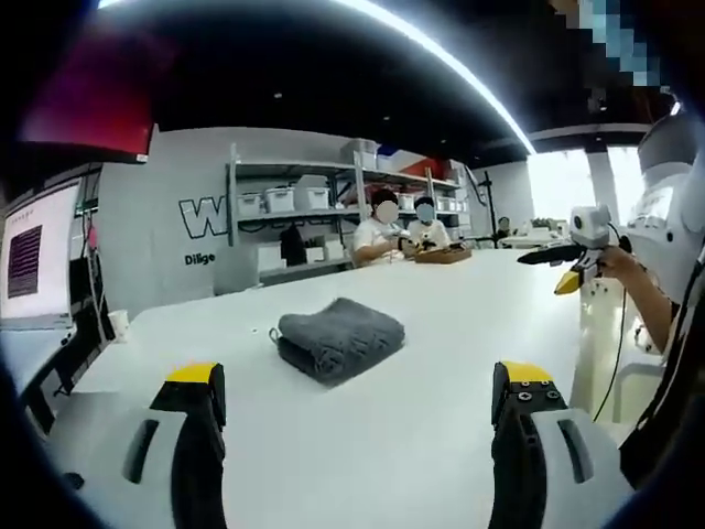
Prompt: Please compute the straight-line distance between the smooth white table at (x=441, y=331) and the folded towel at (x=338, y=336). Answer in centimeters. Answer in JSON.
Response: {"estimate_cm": 22}

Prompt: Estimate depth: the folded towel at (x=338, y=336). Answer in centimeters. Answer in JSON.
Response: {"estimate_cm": 34}

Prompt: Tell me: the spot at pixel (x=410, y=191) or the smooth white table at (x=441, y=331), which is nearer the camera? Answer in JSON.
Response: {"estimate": "smooth white table at (x=441, y=331)"}

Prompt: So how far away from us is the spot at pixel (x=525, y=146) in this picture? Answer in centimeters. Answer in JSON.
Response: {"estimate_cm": 312}

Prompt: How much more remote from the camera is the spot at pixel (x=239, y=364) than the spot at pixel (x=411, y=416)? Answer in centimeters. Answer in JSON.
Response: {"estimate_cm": 14}

